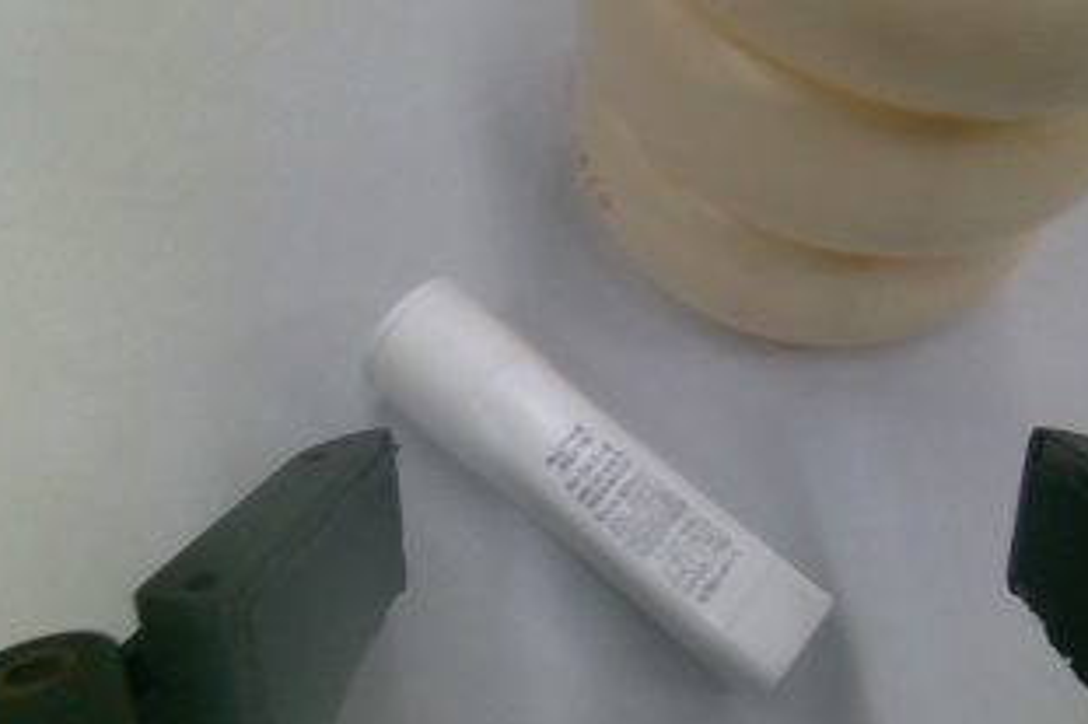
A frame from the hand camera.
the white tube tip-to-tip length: 3.4 inches
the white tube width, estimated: 0.8 inches
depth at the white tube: 5.0 inches
